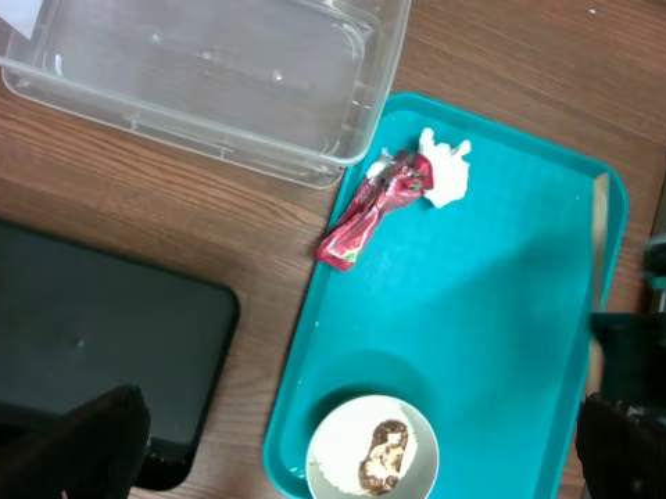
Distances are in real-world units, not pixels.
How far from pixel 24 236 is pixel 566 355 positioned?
0.548 m

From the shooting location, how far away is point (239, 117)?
1.475 ft

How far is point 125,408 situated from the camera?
0.090m

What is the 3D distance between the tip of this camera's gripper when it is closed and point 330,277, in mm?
354

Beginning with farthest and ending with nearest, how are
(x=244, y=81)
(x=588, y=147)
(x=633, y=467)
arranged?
(x=588, y=147) > (x=244, y=81) > (x=633, y=467)

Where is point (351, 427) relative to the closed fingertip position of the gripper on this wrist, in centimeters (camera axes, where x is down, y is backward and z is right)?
(13.6, -33.3, 1.3)

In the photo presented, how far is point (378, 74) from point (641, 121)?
1.045 ft

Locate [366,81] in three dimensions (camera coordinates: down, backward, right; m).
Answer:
(-0.173, -0.462, 0.035)

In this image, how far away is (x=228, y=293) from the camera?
438mm

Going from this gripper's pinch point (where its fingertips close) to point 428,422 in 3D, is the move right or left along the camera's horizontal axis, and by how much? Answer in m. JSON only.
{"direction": "right", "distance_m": 0.085}

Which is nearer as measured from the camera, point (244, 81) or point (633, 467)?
point (633, 467)

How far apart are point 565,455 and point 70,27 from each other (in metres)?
0.650

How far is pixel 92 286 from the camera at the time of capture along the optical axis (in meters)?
0.428

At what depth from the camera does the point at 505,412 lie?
45.9cm

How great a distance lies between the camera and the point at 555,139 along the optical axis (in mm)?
479

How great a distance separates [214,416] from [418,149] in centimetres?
32.3

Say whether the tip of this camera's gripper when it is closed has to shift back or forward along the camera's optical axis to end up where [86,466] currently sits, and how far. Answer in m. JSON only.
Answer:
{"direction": "back", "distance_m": 0.017}

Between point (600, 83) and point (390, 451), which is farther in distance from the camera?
point (600, 83)

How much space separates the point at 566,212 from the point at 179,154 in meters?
0.406

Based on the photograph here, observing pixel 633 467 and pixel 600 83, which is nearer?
pixel 633 467

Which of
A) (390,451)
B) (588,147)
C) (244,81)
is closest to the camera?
(390,451)

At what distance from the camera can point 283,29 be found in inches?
17.98

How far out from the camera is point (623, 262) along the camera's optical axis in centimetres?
48.1

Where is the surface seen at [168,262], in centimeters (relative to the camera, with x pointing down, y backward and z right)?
(1.3, -43.9, -15.5)

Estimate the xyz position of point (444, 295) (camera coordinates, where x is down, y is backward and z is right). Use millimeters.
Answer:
(48, -458, 115)

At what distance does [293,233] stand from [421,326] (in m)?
0.159

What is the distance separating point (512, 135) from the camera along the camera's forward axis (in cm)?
46.1
